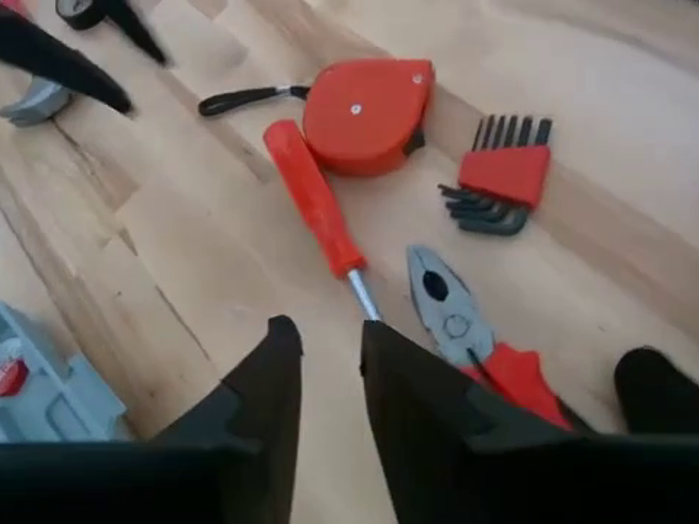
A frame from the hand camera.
Q: If the arm picks up objects in order from the right of the image to the left, which does it grab first, the pliers @ (500, 366) or the screwdriver @ (309, 188)?
[A] the pliers
[B] the screwdriver
A: [A] the pliers
Q: If this image were projected onto a thin translucent screen, which side of the screwdriver @ (309, 188) would the pliers @ (500, 366) seem to be on, right or left, to someone standing beside the projector?
[A] right
[B] left
A: [A] right
